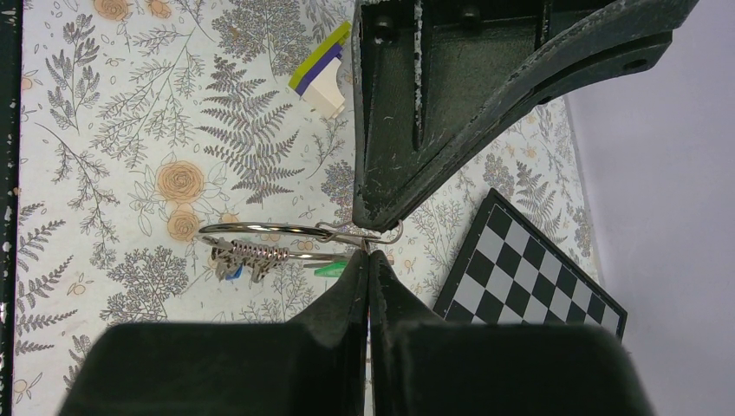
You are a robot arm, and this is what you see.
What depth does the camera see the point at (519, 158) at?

55.7 centimeters

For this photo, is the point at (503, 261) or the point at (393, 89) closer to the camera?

The point at (393, 89)

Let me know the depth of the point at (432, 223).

46.3 centimeters

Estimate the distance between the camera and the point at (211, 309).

33.6 centimeters

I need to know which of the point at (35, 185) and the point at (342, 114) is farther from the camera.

The point at (342, 114)

